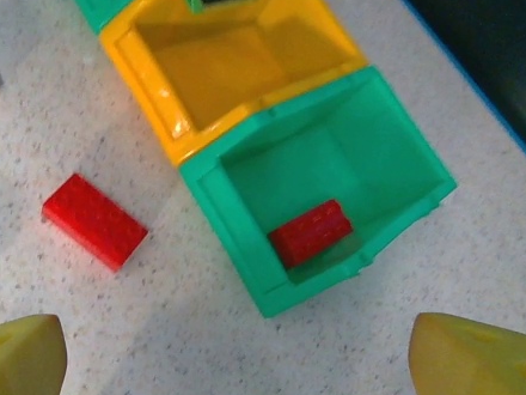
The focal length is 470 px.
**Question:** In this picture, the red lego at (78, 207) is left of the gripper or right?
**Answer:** left

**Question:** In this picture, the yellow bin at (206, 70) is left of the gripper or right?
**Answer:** left

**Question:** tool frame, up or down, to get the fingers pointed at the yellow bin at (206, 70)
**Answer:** down

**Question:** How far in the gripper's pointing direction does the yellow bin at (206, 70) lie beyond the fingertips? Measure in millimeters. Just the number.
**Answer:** 341

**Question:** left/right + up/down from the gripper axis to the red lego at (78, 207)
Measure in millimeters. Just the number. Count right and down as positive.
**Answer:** -100, 86

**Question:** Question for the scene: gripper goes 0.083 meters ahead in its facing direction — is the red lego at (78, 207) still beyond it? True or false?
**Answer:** True

